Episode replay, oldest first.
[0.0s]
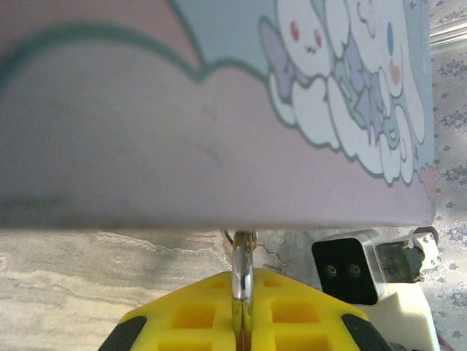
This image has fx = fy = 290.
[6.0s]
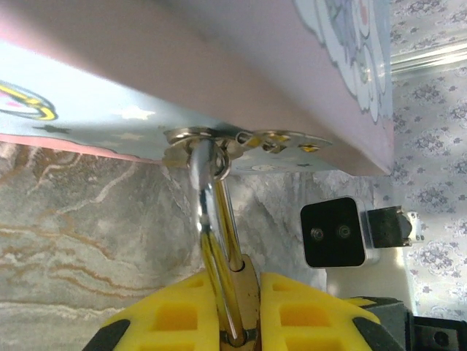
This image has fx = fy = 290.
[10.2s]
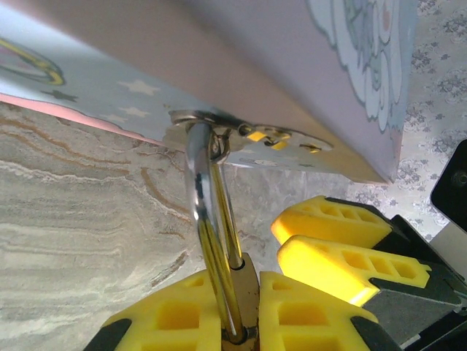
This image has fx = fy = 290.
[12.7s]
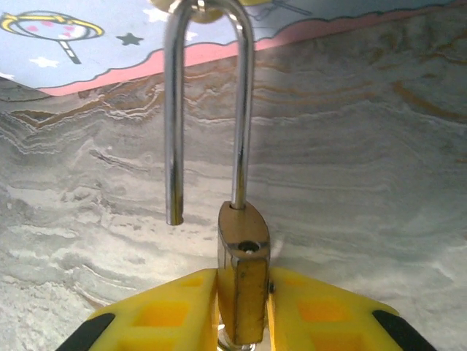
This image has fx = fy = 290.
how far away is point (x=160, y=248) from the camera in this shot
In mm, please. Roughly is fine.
107mm.

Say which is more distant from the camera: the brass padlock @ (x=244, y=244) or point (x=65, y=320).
Point (x=65, y=320).

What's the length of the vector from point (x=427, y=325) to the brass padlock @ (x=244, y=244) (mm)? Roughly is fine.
64mm.

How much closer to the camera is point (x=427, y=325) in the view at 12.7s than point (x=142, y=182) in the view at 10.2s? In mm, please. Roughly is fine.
30mm.

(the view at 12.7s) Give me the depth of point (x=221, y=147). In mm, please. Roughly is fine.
104mm.

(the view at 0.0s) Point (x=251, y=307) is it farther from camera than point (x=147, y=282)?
Nope.

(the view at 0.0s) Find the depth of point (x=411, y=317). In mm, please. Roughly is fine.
137mm.

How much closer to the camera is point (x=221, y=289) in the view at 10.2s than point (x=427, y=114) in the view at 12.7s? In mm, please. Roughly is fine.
29mm.

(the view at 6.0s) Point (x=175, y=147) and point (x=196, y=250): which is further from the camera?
Point (x=196, y=250).

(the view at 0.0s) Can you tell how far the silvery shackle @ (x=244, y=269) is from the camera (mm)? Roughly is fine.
63mm.

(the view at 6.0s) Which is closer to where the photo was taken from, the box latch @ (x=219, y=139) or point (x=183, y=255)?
The box latch @ (x=219, y=139).

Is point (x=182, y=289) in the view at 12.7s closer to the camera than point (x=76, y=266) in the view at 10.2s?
Yep.

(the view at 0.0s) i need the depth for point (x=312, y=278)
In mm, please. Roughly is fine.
215mm.

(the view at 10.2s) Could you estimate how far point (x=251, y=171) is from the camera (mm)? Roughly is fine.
185mm.

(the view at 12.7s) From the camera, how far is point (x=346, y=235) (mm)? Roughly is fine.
93mm.

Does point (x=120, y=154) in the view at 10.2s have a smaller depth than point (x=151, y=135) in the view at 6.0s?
Nope.

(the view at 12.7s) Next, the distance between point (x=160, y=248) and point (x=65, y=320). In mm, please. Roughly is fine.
52mm.

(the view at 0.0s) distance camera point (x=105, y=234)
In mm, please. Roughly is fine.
96mm.

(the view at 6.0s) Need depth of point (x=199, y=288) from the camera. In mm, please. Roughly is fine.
75mm.

